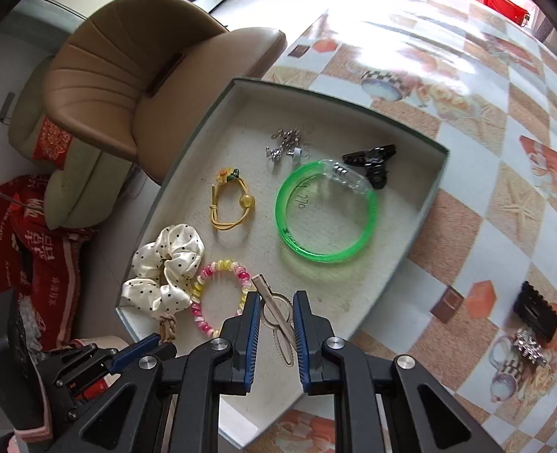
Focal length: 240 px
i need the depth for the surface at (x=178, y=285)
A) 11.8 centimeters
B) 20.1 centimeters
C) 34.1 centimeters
B)

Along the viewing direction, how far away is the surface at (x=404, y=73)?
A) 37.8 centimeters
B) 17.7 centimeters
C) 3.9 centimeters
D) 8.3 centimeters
B)

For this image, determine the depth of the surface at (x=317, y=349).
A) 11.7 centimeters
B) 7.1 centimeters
B)

